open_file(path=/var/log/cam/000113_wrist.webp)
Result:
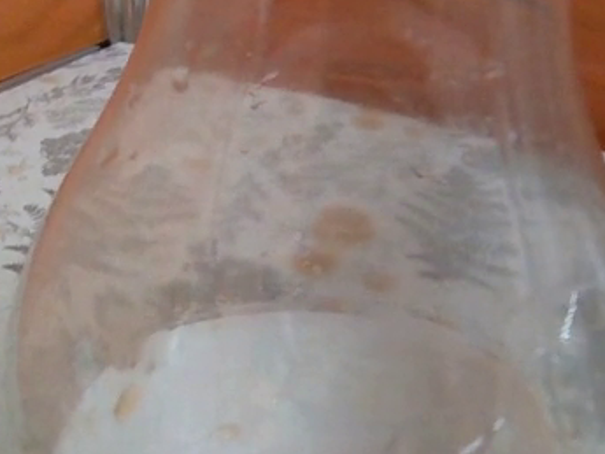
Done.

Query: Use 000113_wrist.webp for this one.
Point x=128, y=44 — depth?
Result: 689 mm
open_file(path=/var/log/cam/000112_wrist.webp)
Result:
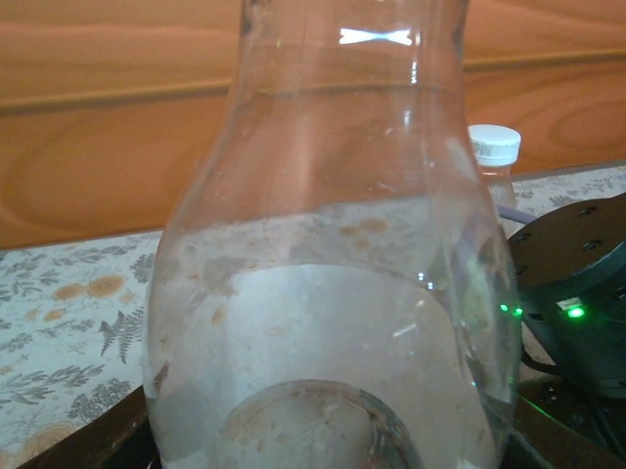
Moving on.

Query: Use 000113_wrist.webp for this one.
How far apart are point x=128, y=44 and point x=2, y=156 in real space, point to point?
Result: 250 mm
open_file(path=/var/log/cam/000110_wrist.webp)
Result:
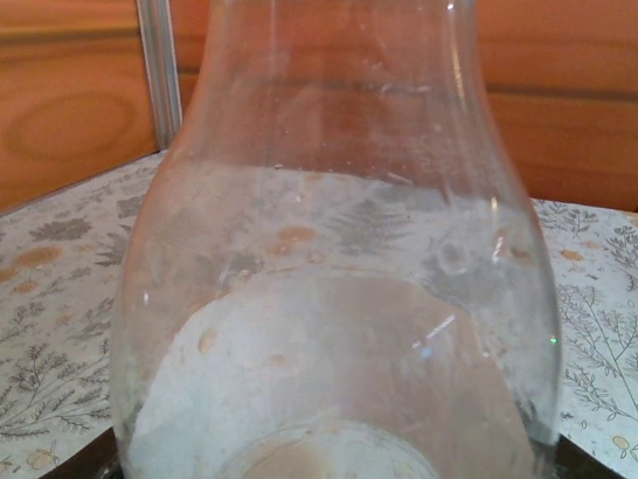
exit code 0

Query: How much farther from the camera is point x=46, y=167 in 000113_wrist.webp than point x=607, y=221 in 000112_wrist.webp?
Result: 322 mm
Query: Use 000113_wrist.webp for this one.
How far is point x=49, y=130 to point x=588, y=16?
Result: 426 mm
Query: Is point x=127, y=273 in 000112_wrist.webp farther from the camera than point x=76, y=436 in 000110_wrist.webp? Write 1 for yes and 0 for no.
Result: 1
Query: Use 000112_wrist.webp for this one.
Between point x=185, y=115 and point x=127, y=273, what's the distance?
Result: 225 mm
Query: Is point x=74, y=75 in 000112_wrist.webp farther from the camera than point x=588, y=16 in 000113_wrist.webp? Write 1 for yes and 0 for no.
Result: 0
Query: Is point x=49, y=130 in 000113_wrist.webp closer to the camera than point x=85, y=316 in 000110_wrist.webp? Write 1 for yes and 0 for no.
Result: 0
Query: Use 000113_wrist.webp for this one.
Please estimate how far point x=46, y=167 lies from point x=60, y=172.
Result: 12 mm
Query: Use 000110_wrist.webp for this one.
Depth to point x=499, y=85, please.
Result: 585 mm
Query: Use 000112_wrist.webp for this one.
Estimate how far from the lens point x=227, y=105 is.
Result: 535 mm
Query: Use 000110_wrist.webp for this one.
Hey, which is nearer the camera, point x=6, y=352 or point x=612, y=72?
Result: point x=6, y=352
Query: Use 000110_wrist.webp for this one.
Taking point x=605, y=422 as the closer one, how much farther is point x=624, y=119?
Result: 292 mm
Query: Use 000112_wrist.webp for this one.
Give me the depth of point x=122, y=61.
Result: 474 mm
